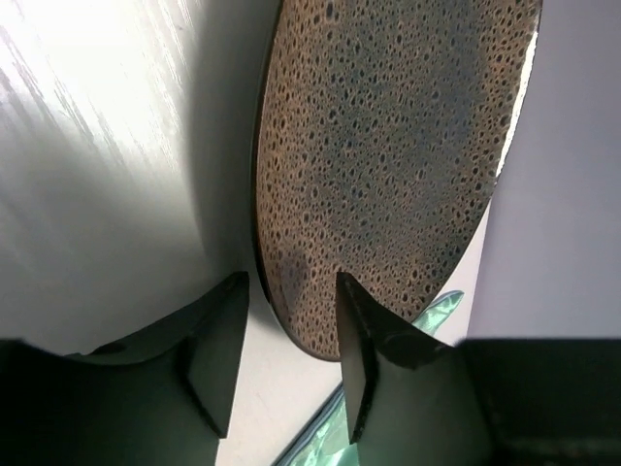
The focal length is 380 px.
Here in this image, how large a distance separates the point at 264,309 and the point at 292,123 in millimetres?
84

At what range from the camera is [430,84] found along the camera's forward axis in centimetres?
19.6

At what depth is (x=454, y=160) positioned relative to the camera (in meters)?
0.251

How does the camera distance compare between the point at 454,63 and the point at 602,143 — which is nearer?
the point at 454,63

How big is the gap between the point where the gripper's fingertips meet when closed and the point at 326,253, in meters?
0.030

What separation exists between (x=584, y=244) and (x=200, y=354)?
39.6 centimetres

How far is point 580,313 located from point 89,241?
470mm

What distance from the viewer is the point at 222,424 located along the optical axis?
0.108 m

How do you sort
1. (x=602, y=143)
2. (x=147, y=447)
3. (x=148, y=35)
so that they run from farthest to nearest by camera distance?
(x=602, y=143), (x=148, y=35), (x=147, y=447)

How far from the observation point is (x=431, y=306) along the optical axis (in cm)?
29.1

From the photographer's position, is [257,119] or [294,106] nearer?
[257,119]

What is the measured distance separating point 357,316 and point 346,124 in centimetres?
8.9

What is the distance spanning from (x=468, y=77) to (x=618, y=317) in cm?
31.7

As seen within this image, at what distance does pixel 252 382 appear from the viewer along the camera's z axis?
0.182 m

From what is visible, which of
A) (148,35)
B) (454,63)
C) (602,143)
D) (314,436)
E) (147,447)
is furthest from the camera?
(602,143)

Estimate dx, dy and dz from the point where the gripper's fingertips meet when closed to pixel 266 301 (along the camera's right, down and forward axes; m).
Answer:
(-0.011, 0.012, 0.020)

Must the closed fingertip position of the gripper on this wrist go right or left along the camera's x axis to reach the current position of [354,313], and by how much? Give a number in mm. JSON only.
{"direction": "right", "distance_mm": 19}

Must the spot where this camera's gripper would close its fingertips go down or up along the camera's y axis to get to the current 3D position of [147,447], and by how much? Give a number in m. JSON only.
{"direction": "down", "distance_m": 0.019}

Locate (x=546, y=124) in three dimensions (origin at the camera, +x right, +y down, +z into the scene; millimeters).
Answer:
(205, -94, 318)

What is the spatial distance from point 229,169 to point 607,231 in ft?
1.185

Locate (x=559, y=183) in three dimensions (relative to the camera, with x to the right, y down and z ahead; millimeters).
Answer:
(230, -47, 339)

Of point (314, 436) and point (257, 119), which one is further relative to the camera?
point (314, 436)

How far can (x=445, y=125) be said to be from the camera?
0.225 meters

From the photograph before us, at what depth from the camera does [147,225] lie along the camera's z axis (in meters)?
0.115

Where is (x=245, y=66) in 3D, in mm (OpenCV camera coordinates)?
(-18, -54, 121)

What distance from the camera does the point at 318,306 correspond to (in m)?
0.174

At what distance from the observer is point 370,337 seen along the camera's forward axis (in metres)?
0.082
